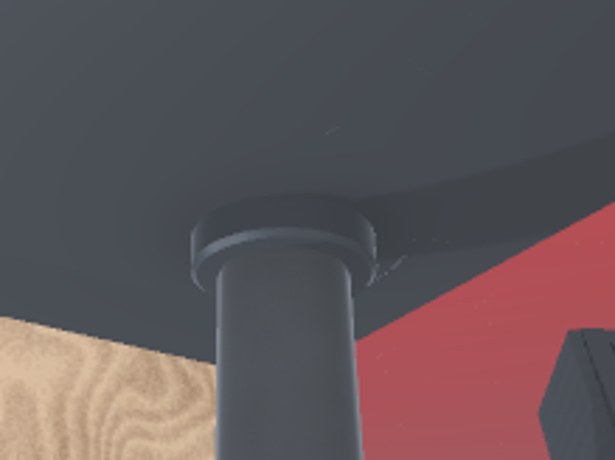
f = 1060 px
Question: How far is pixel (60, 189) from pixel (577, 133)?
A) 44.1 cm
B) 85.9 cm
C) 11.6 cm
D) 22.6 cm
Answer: D)

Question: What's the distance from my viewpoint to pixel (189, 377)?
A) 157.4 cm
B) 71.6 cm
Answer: B)

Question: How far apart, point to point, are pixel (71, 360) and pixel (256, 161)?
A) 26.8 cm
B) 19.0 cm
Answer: A)

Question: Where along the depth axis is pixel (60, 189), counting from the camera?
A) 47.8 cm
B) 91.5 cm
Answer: A)

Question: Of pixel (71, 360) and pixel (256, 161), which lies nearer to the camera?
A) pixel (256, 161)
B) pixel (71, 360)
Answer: A)

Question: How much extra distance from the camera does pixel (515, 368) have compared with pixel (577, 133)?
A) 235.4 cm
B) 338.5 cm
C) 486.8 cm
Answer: A)

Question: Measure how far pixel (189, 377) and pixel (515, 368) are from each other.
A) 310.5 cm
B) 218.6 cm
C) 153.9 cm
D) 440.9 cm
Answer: B)

